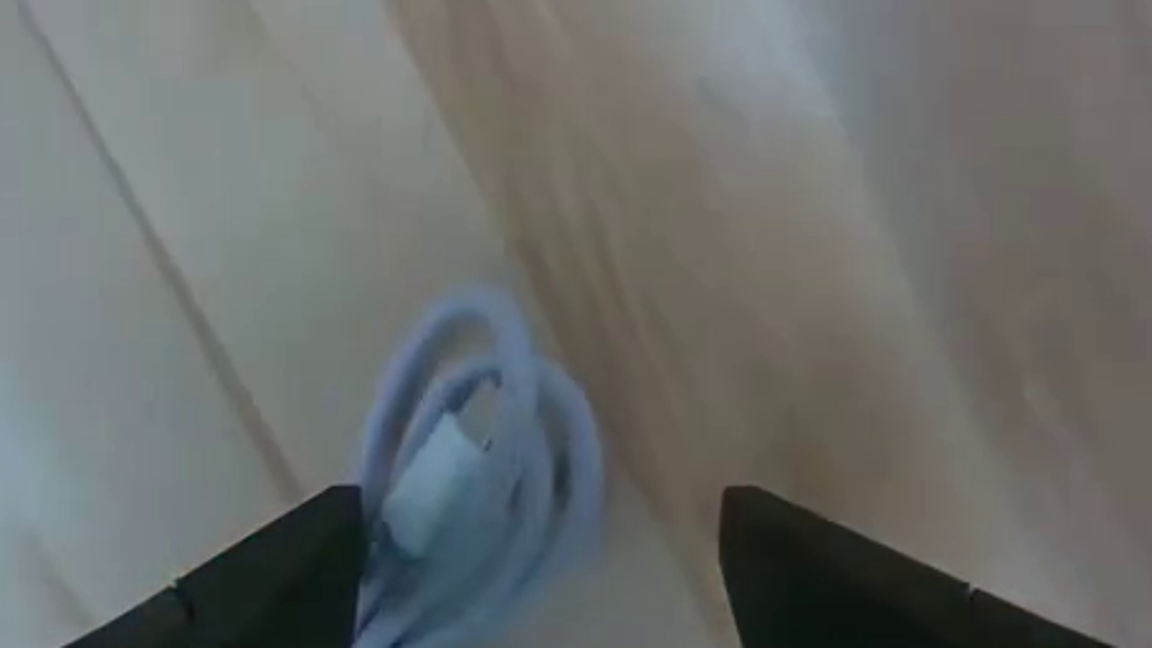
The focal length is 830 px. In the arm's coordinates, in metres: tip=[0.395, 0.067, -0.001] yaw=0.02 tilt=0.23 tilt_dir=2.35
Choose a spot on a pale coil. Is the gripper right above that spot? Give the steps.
Pale coil: at (469, 484)
Spot straight below the gripper: (550, 496)
Gap right in the picture ≈ -0.011 m
Gap up in the picture ≈ 0.002 m
Picture right, in the arm's axes = (cos(yaw), sin(yaw)) = (cos(0.02), sin(0.02)) = (1.000, 0.020)
Picture up, in the arm's axes = (-sin(yaw), cos(yaw)) = (-0.020, 1.000)
Move = gap right × picture right + gap up × picture up = -0.011 × (1.000, 0.020) + 0.002 × (-0.020, 1.000) = (-0.011, 0.002) m
Target = tip + move = (0.395, 0.067) + (-0.011, 0.002) = (0.384, 0.069) m
Distance to move = √((-0.011)² + 0.002²) = 0.011 m
Lined up (within 0.02 m)? 0.011 < 0.02, so yes
